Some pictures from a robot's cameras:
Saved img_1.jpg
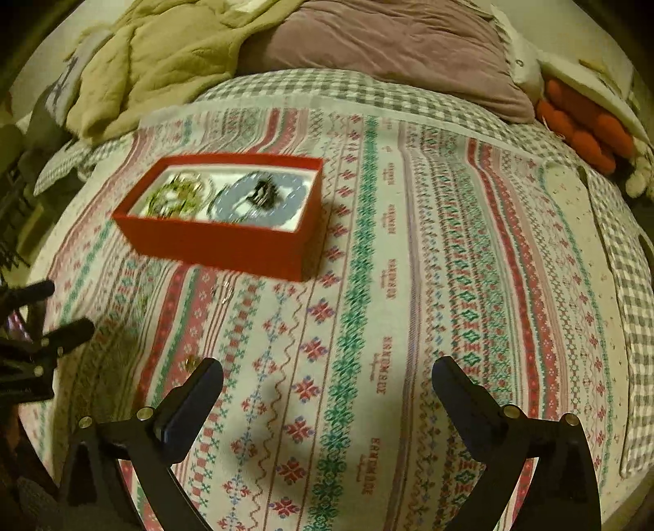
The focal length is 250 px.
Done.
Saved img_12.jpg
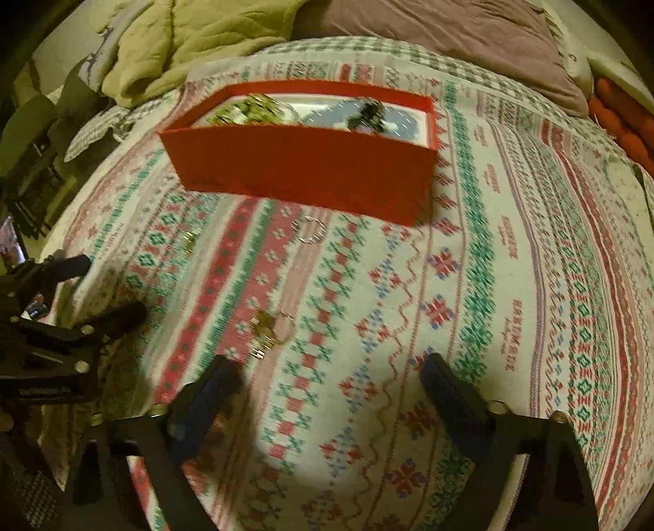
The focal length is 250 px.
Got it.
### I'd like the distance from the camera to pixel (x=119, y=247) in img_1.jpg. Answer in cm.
Pixel (x=119, y=247) in img_1.jpg sits about 20 centimetres away.

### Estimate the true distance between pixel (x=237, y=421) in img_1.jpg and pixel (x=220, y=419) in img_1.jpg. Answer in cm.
They're about 1 centimetre apart.

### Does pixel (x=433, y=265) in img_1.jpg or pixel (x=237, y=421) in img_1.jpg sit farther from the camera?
Pixel (x=433, y=265) in img_1.jpg lies farther out.

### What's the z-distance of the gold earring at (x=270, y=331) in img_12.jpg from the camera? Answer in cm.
Roughly 12 centimetres from the viewpoint.

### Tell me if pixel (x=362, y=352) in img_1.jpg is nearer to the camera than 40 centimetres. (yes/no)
Yes.

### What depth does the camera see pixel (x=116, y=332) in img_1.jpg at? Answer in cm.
It's roughly 16 centimetres from the lens.

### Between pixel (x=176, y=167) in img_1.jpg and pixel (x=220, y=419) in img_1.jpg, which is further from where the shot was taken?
Pixel (x=176, y=167) in img_1.jpg is deeper.

